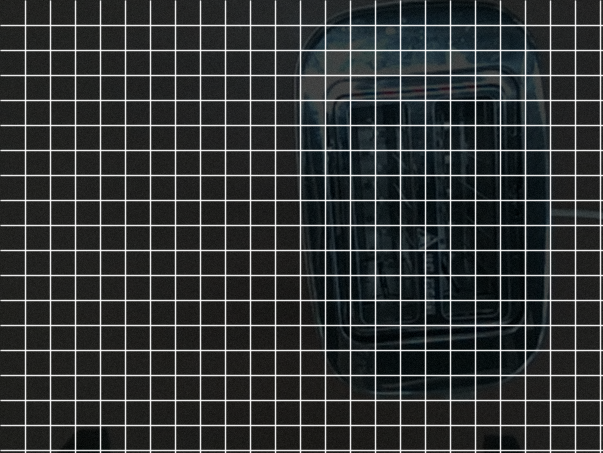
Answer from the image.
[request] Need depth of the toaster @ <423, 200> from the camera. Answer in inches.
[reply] Depth: 15.6 inches.
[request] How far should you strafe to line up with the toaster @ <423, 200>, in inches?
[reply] 2.5 inches to the right, more or less.
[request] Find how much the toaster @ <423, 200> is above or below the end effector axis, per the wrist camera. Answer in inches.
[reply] Should be 1.7 inches up.
